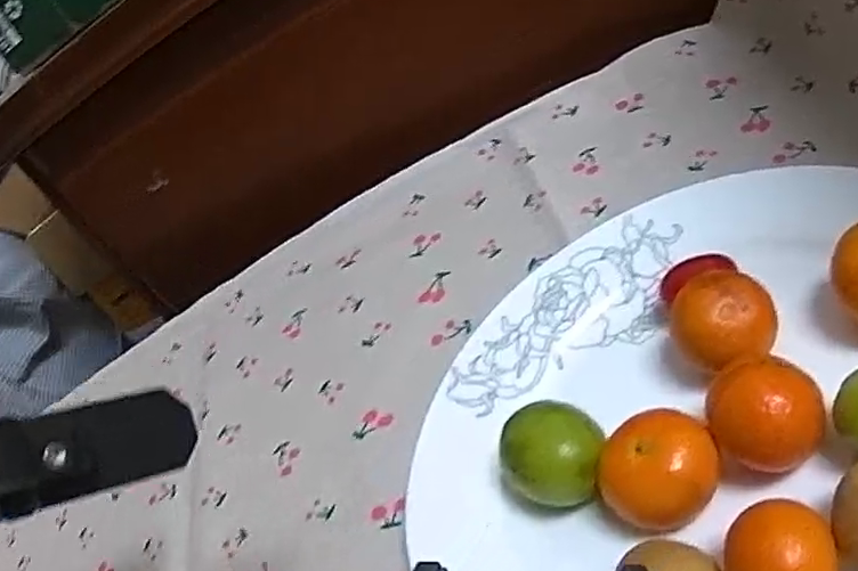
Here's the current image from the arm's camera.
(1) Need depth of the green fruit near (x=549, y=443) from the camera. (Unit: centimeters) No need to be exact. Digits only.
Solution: 23
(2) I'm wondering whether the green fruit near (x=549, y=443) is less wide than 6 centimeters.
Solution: Yes
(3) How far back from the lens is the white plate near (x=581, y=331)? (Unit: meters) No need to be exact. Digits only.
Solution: 0.29
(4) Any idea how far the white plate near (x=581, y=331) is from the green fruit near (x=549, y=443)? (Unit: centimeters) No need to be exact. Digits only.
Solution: 7
